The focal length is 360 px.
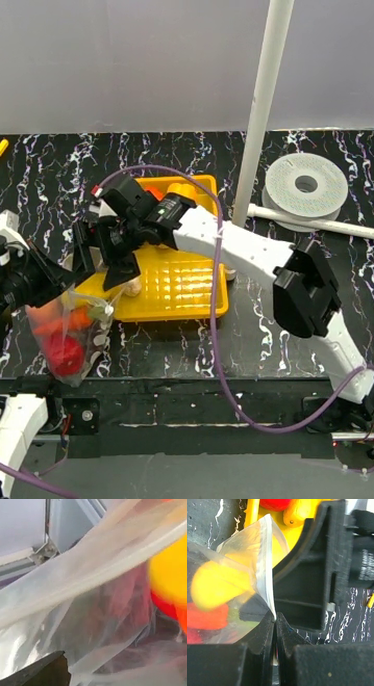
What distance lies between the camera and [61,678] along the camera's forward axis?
0.143m

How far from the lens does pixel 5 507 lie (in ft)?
2.037

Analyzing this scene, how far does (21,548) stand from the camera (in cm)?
71.9

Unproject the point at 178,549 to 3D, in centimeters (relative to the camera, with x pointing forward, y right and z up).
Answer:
(15.1, 3.7, 1.9)

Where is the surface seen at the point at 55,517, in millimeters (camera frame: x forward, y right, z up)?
(638, -60, 127)

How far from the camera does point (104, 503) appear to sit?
478mm

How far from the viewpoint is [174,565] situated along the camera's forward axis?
0.158 m

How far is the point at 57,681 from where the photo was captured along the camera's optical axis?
5.40 inches

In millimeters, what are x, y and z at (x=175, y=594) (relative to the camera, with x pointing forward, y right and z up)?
(169, 40, -1)

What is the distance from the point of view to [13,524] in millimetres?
660

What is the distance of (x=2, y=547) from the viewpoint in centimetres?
69.0

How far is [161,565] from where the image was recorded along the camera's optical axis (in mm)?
162
